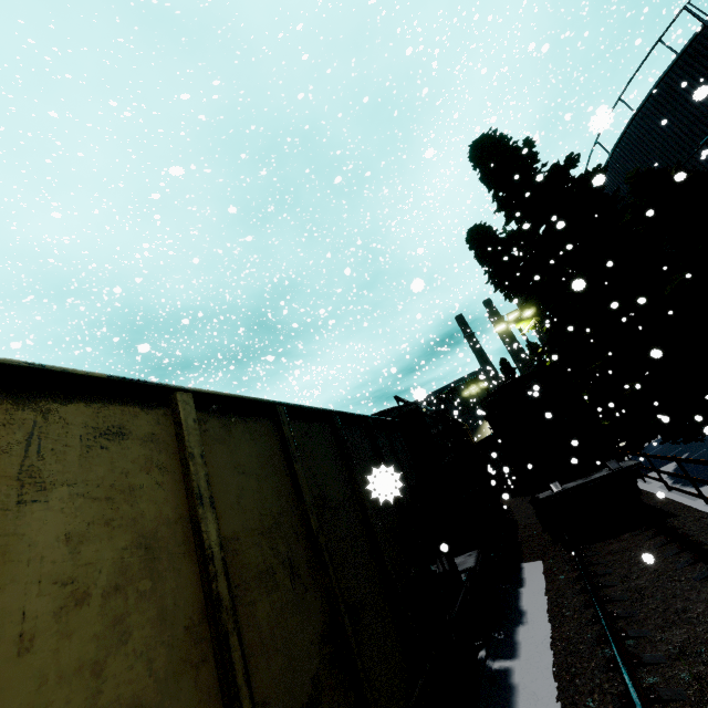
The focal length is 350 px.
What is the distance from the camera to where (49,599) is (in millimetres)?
1485

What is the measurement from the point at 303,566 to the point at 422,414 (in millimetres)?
6423

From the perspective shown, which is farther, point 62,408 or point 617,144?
point 617,144

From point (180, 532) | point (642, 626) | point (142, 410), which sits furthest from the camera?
point (642, 626)

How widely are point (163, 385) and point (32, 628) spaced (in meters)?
1.34

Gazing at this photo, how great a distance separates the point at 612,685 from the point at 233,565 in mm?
5497

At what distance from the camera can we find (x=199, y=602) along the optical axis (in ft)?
6.60

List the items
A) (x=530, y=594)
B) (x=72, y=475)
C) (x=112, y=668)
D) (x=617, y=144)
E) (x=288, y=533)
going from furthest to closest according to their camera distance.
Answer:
(x=617, y=144), (x=530, y=594), (x=288, y=533), (x=72, y=475), (x=112, y=668)

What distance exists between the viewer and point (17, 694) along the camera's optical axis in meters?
1.29

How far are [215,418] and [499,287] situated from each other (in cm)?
2173

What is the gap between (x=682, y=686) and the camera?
4.14 metres

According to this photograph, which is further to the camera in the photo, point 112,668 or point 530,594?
point 530,594

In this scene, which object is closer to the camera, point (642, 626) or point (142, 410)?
point (142, 410)

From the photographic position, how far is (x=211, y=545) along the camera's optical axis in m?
2.16

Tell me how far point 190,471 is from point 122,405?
593 mm

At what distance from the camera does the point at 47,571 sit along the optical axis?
1.52 meters

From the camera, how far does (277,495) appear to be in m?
3.01

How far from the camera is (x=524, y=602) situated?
7996 millimetres

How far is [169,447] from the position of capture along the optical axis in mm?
2338

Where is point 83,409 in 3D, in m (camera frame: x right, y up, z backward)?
(-1.51, -0.31, -1.98)

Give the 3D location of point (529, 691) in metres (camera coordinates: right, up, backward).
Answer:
(2.54, -4.90, -5.14)

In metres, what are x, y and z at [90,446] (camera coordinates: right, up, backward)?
(-1.43, -0.50, -1.92)

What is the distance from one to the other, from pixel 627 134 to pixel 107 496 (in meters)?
21.9
